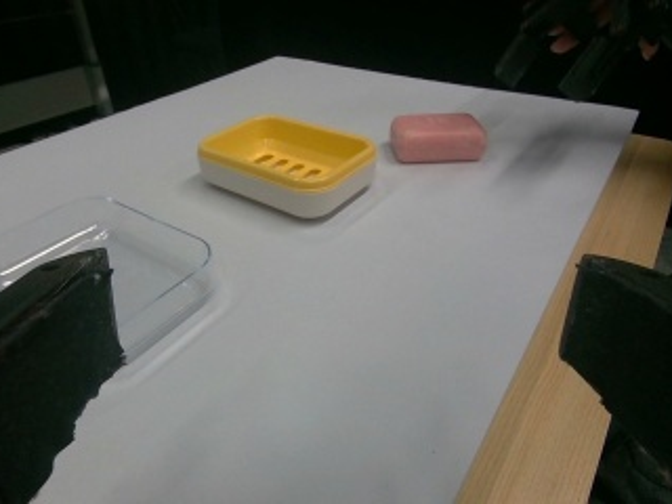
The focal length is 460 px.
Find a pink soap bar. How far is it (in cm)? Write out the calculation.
Pixel: (433, 137)
Edge pixels: (391, 138), (486, 138)
Apparent span = 486 - 391 = 95 px
True span ≈ 8.1 cm
Depth = focal length × true span / apparent span = 460 × 8.1 / 95 = 39.2 cm
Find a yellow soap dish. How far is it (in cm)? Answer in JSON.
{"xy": [271, 173], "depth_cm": 32.6}
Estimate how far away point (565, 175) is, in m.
0.38
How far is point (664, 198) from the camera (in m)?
0.35
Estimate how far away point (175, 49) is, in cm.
159.5
